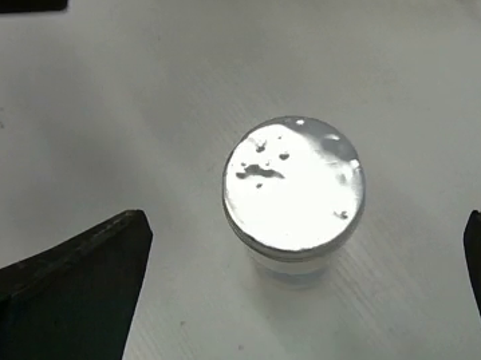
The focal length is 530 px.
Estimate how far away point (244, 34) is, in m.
0.398
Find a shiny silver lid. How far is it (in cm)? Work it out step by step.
Pixel: (295, 180)
Opposite edges: (293, 117), (293, 260)
Size in pixels = 260 - 117 = 143 px
True size: about 5.7 cm
Depth = focal length * true size / size in pixels = 530 * 5.7 / 143 = 21.1 cm
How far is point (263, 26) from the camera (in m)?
0.400
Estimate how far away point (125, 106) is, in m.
0.378
